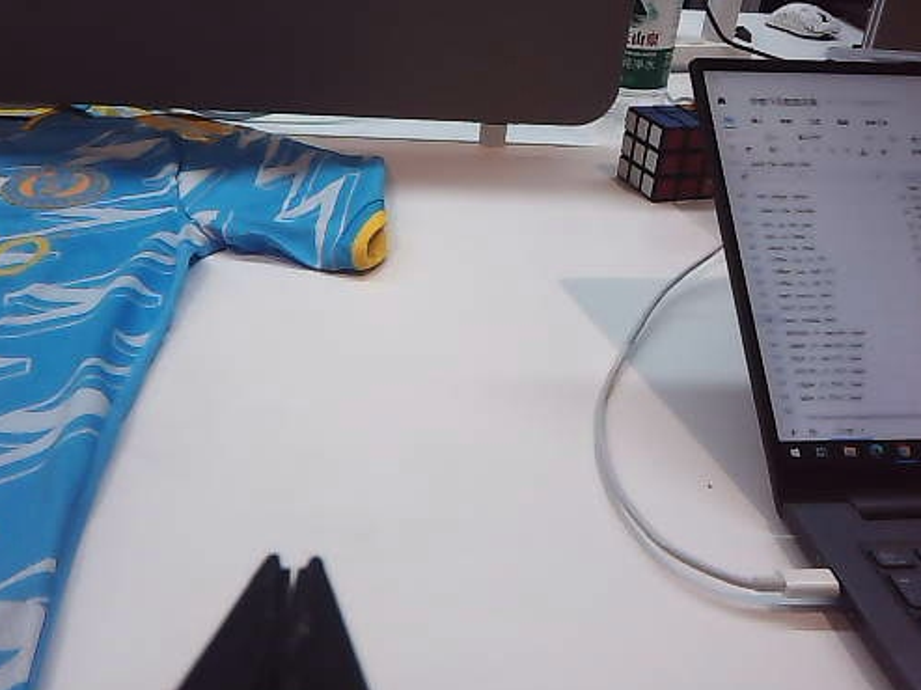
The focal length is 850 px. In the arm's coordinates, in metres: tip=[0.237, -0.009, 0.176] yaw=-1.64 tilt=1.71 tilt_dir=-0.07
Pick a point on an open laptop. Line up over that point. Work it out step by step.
Open laptop: at (854, 286)
Spot straight below the gripper: below the picture
Offset right in the picture ~ 0.209 m
Offset up in the picture ~ 0.259 m
Picture right, in the arm's axes = (cos(yaw), sin(yaw)) = (cos(-1.64), sin(-1.64)) = (-0.069, -0.998)
Picture up, in the arm's axes = (-sin(yaw), cos(yaw)) = (0.998, -0.069)
Move = offset right * picture right + offset up * picture up = 0.209 * (-0.069, -0.998) + 0.259 * (0.998, -0.069) = (0.244, -0.226) m
New position = tip + move = (0.237, -0.009) + (0.244, -0.226) = (0.481, -0.235) m
Length of the move = sqrt(0.244**2 + (-0.226)**2) = 0.333 m
Lined up before the move (within 0.02 m)? 0.333 >= 0.02, so no
